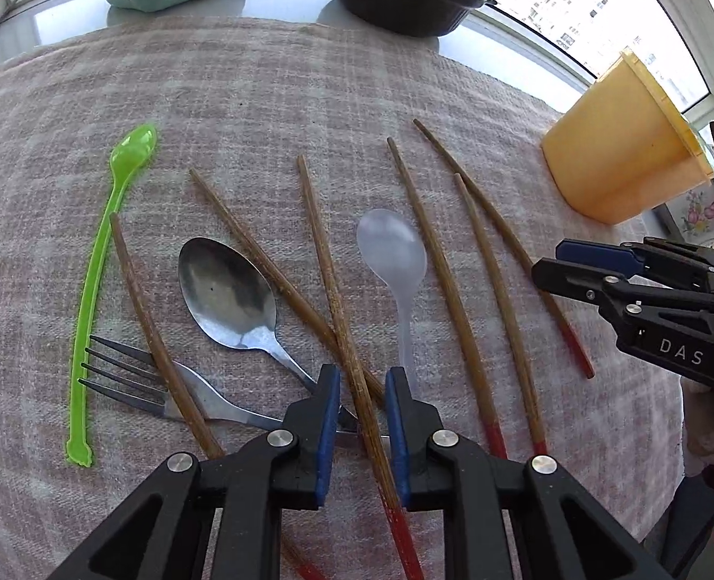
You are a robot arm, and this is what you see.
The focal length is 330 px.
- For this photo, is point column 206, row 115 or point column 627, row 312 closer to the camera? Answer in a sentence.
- In this photo, of point column 206, row 115 and point column 627, row 312, the one closer to the camera is point column 627, row 312.
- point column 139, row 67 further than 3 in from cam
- yes
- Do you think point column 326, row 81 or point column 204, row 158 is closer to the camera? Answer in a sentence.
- Out of point column 326, row 81 and point column 204, row 158, closest to the camera is point column 204, row 158.
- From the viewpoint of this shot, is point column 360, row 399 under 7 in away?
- yes
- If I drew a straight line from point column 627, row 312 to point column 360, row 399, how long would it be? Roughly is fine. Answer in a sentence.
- A string stretched from point column 627, row 312 to point column 360, row 399 would measure 5 in.
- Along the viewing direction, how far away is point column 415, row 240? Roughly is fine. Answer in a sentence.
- The distance from the camera to point column 415, row 240 is 7 in.
